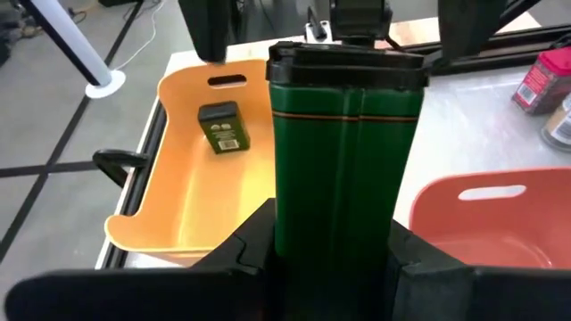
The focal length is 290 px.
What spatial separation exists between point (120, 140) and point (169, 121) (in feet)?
5.341

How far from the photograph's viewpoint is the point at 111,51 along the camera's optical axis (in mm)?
2504

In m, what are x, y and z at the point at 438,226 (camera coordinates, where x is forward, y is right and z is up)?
(0.325, 0.171, -0.072)

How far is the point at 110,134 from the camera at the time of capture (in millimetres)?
1859

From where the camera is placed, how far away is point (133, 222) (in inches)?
12.86

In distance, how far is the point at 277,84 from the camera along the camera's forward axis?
6.0 cm

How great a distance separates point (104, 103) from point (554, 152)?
7.876ft

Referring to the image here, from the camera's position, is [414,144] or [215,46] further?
[414,144]

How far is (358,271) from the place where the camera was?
0.228ft

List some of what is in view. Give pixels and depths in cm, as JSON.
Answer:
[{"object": "black lid", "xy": [348, 68], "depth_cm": 5.7}]

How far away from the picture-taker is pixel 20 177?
1.740 m

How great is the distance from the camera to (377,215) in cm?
6.6

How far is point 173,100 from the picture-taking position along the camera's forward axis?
1.431 ft

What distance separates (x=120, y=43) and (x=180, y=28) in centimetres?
55.4

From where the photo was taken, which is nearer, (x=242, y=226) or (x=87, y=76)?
(x=242, y=226)

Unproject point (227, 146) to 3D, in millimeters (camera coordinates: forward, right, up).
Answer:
(461, -96, 27)

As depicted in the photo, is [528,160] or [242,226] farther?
[528,160]

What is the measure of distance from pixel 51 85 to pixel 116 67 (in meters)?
0.547
